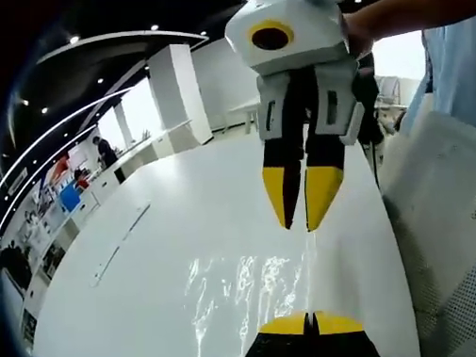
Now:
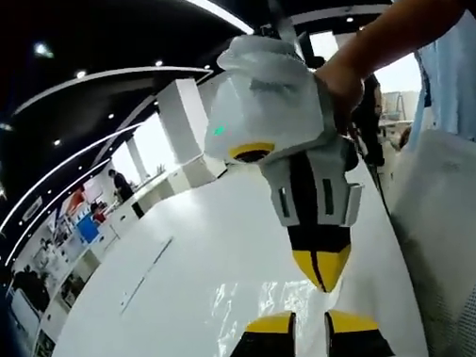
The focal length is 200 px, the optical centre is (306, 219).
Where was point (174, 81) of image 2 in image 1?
[168, 46]
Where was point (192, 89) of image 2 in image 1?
[186, 54]
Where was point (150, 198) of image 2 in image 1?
[132, 164]
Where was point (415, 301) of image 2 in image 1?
[402, 289]
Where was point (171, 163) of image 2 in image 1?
[156, 128]
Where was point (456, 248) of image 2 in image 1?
[450, 239]
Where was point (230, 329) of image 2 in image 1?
[206, 310]
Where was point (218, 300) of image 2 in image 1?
[192, 276]
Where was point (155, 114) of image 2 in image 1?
[146, 79]
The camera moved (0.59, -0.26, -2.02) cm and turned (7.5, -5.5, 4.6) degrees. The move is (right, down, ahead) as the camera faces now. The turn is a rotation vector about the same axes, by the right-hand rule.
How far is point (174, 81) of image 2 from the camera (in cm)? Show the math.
Same point in image 1: (168, 46)
Lens distortion: too large to triangulate
Estimated depth ~ 289.0 cm
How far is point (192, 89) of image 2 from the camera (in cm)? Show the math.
Same point in image 1: (186, 54)
Lens distortion: too large to triangulate
Estimated depth ~ 336.6 cm
